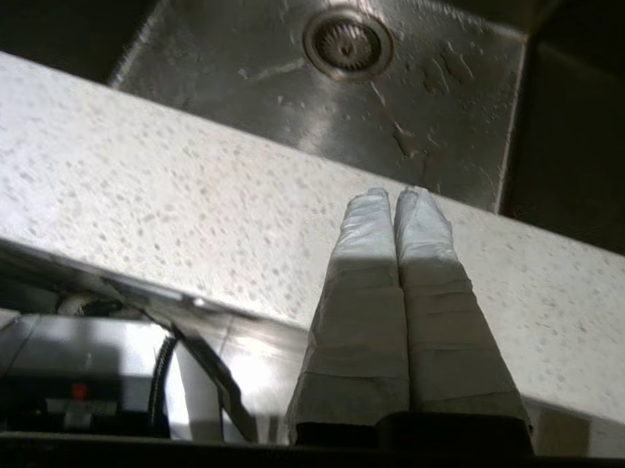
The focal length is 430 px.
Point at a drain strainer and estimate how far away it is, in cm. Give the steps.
Position in the image: (348, 39)
Endpoints: (304, 44), (390, 44)
Size in pixels = 390 - 304 = 86 px
True size ~ 11.5 cm
Distance from the camera = focal length * true size / size in pixels = 430 * 11.5 / 86 = 57.5 cm
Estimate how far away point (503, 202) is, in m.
0.509
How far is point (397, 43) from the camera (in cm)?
57.3
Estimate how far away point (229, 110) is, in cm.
50.8
